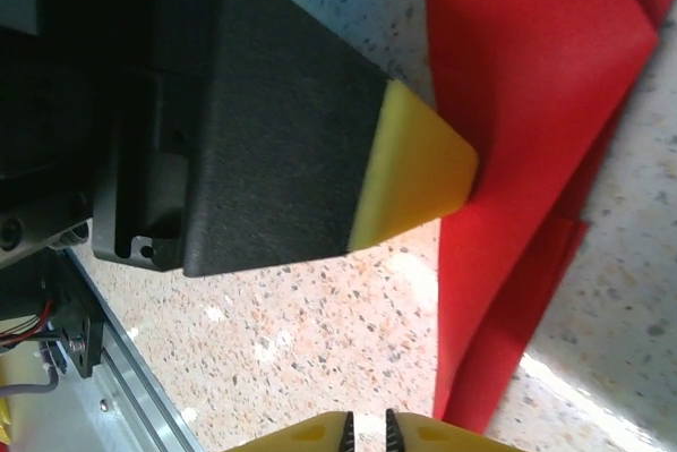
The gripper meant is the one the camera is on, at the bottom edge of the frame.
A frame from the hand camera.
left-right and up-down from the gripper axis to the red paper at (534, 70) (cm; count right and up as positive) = [4, 7]
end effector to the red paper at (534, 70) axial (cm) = 4
